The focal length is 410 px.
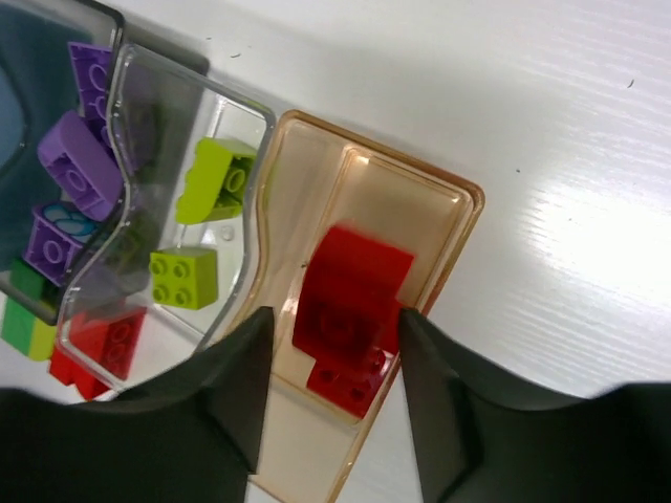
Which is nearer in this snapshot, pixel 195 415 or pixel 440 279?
pixel 195 415

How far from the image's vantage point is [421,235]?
0.678 ft

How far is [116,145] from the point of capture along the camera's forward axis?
19.5 centimetres

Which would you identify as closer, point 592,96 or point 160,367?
point 592,96

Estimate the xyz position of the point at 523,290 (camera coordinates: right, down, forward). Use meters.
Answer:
(0.086, 0.016, 0.195)

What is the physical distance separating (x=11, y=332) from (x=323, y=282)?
257 millimetres

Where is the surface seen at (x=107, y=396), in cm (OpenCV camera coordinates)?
(-17.5, 10.4, 30.3)

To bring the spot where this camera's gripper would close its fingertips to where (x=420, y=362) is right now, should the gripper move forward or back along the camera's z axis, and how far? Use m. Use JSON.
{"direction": "back", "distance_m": 0.047}

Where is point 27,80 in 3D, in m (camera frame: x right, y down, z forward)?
(-0.176, -0.099, 0.228)

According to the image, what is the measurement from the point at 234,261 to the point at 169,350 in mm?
85

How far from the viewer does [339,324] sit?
164 millimetres

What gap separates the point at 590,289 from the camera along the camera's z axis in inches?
7.29

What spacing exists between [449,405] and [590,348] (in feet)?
0.490

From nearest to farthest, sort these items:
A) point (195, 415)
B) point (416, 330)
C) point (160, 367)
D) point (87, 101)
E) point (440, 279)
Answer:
point (195, 415) → point (416, 330) → point (440, 279) → point (87, 101) → point (160, 367)

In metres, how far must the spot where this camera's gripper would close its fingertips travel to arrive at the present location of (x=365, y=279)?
0.019

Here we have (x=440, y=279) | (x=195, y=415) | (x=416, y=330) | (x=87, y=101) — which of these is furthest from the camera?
(x=87, y=101)

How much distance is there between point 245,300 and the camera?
7.80 inches

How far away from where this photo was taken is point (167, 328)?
0.273 m

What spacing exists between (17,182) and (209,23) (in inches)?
5.98

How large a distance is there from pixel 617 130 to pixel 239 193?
0.592 ft

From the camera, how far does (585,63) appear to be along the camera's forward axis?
0.562ft

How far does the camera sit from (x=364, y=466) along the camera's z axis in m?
0.241

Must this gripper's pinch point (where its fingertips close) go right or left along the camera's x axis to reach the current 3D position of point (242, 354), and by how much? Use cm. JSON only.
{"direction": "left", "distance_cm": 2.1}

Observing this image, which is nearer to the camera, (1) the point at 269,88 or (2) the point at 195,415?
(2) the point at 195,415

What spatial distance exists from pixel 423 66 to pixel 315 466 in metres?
0.234

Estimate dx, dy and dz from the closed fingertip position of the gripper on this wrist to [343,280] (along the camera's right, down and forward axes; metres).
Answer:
(0.003, -0.012, 0.010)

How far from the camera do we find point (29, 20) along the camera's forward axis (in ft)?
0.700
